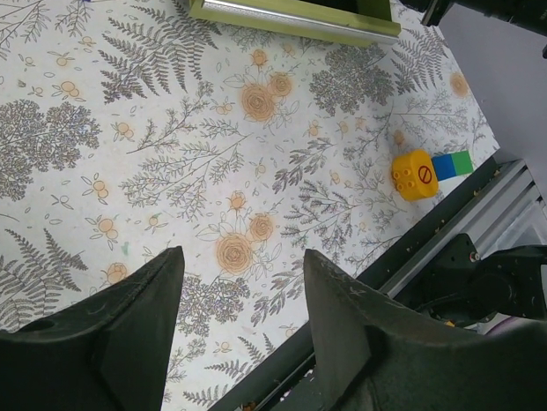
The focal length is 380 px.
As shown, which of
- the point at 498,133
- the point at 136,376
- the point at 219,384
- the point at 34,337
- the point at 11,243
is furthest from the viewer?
the point at 498,133

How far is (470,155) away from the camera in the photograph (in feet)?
1.968

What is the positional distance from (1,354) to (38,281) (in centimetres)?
30.9

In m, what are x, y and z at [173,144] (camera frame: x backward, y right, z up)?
(-0.375, -0.101, 0.061)

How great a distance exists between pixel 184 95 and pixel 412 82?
0.347 m

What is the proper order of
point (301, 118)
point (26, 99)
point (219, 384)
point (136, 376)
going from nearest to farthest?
1. point (136, 376)
2. point (26, 99)
3. point (219, 384)
4. point (301, 118)

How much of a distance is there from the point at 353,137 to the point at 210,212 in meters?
0.219

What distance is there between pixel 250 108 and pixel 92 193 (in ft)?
0.636

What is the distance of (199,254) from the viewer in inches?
14.56

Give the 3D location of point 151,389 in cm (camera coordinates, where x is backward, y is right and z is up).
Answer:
(-10.2, -3.4, -5.1)

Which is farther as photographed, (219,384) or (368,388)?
(219,384)

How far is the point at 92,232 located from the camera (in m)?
0.326

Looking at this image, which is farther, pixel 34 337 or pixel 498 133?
pixel 498 133

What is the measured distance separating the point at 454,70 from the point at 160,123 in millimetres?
484

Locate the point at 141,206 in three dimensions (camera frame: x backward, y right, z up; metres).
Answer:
(-0.350, -0.125, -0.001)

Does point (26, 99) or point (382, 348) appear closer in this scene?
point (382, 348)

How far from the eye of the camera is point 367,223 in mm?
479

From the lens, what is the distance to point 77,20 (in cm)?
34.9

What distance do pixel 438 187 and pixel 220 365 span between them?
1.138 ft

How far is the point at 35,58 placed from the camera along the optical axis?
0.326 meters

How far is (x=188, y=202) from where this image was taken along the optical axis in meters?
0.373

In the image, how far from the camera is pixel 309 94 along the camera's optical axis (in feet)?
1.536

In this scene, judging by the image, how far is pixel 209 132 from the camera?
39.6 centimetres
